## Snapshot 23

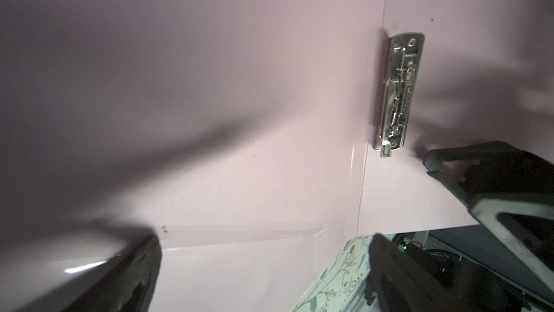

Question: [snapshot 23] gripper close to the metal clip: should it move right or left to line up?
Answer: Right.

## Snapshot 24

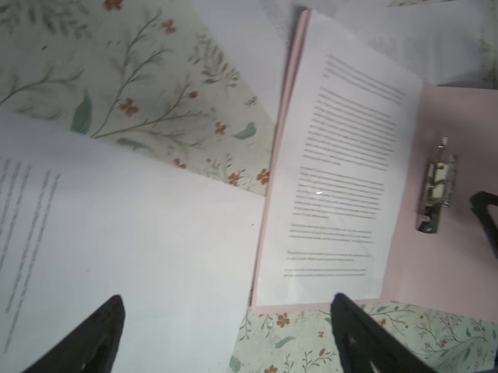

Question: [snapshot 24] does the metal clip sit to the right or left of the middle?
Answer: Right.

